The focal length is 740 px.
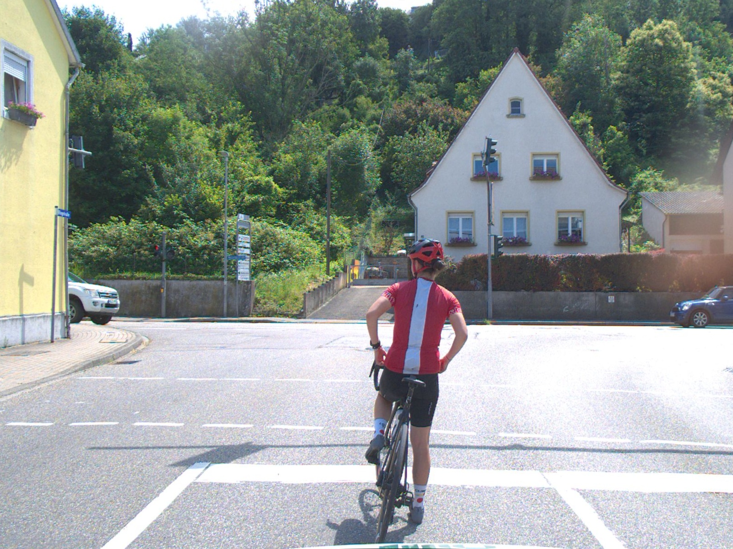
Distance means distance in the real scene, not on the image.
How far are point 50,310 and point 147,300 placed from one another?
15.3m

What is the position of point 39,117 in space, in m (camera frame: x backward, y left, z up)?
(-15.71, 6.81, 3.13)

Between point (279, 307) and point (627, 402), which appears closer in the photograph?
point (627, 402)

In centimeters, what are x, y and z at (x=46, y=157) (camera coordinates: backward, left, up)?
(-1639, 696, 244)

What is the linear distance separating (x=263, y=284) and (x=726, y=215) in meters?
27.6

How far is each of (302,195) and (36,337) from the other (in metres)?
39.0

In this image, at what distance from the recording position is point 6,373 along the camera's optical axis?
38.1 ft

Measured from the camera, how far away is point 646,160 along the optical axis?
63.1 meters

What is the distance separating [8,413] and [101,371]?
3506 mm

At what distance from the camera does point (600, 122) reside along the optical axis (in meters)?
69.9

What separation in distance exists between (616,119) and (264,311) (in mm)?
50337

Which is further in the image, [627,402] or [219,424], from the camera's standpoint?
[627,402]

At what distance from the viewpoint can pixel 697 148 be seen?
67171mm

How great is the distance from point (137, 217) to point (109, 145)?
432cm

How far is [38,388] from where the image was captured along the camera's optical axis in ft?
34.4

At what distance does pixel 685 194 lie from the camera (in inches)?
2084

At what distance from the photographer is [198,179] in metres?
36.7

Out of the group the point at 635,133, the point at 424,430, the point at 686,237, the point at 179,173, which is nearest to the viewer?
the point at 424,430

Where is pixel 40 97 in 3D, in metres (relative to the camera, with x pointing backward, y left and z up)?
(-16.13, 6.98, 3.62)

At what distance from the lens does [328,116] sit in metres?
77.8

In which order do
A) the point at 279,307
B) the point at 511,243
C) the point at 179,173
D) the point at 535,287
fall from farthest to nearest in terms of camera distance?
the point at 179,173 > the point at 511,243 > the point at 279,307 > the point at 535,287

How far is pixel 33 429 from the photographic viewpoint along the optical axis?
7.66 meters

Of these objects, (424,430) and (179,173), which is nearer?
(424,430)
